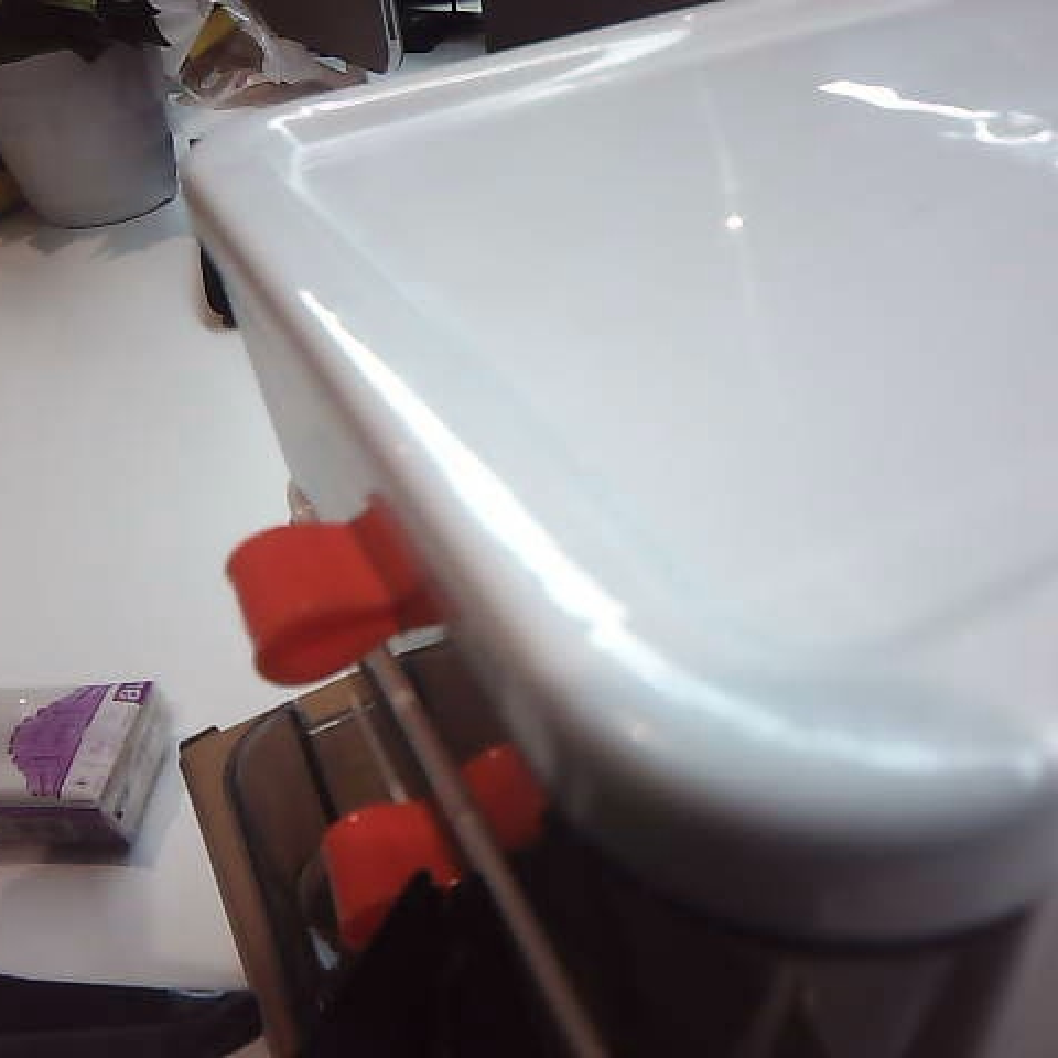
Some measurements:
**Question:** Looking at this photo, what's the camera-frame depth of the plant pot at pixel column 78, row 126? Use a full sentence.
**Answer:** Measured from the camera, the plant pot at pixel column 78, row 126 is 76.2 cm away.

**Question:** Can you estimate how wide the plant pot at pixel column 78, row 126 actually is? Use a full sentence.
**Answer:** The true width of the plant pot at pixel column 78, row 126 is 12.8 cm.

